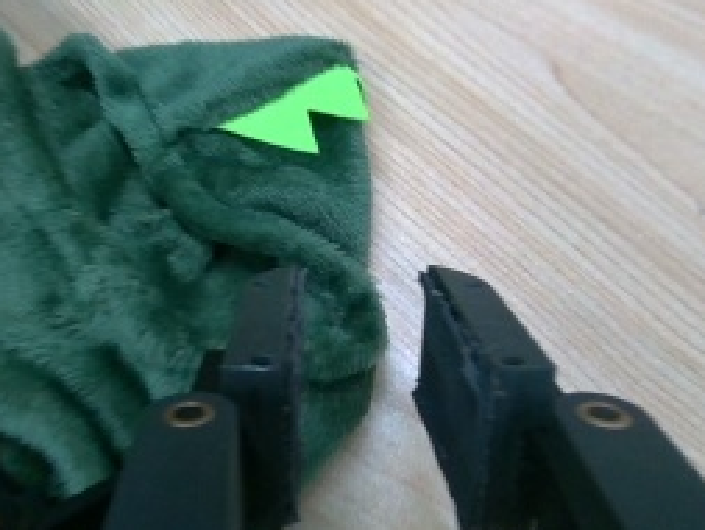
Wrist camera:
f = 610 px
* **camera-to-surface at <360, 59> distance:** 19 cm
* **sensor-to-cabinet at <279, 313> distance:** not in this picture
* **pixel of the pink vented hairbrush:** not in this picture
